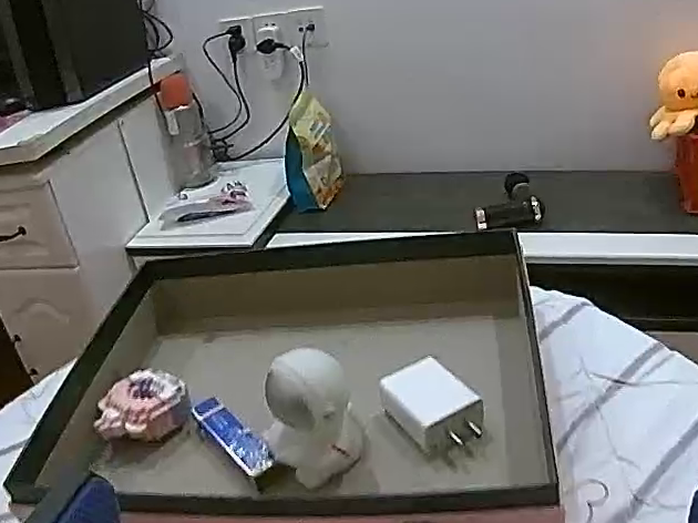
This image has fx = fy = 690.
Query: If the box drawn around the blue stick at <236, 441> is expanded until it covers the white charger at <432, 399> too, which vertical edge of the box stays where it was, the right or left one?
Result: Left.
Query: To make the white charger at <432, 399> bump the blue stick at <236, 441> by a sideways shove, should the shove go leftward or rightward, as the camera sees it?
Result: Leftward.
